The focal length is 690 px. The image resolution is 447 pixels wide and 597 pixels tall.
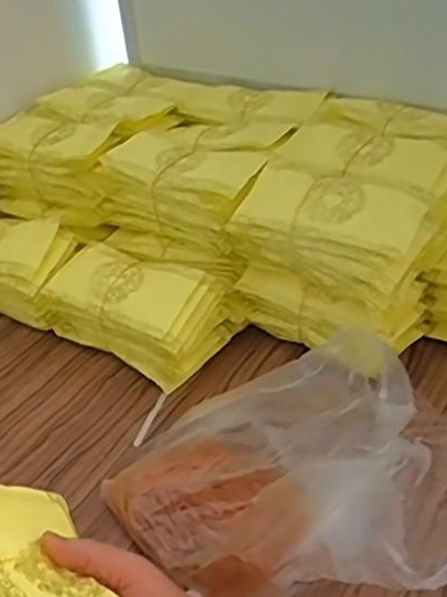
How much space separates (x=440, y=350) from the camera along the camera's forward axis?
70.8 centimetres

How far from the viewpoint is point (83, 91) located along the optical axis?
35.59 inches

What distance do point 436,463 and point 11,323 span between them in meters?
0.507

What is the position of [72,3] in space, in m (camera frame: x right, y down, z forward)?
(-0.195, -0.379, 0.932)

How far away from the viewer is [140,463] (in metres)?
0.570

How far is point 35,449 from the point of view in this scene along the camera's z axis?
644mm

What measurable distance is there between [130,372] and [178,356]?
6.9 centimetres

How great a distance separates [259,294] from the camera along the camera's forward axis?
0.708m

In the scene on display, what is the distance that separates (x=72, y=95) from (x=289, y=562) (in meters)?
0.667

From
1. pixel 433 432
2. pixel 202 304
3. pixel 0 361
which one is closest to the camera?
pixel 433 432

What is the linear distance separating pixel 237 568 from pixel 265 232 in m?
0.310

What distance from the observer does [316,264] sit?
0.639 metres

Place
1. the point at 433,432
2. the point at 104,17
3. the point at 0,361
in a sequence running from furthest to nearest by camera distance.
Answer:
the point at 104,17 > the point at 0,361 > the point at 433,432

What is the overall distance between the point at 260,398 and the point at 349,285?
13.2 cm

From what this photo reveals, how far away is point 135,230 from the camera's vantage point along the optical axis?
0.789 meters

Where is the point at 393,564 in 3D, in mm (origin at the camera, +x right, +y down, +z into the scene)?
(112, 174, 435)

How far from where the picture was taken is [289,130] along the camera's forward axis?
77.1 cm

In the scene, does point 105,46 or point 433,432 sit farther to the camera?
point 105,46

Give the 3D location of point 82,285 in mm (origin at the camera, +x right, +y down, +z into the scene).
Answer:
(-146, -12, 715)

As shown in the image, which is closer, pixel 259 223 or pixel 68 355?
pixel 259 223

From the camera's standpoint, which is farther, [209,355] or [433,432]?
[209,355]

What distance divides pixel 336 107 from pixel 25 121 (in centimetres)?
38.0

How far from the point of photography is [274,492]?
0.531 m
